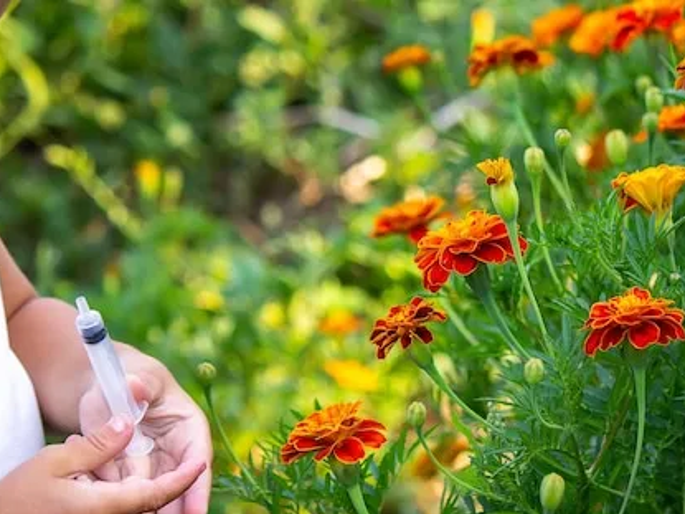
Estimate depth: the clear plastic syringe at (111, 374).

around 1.187 m

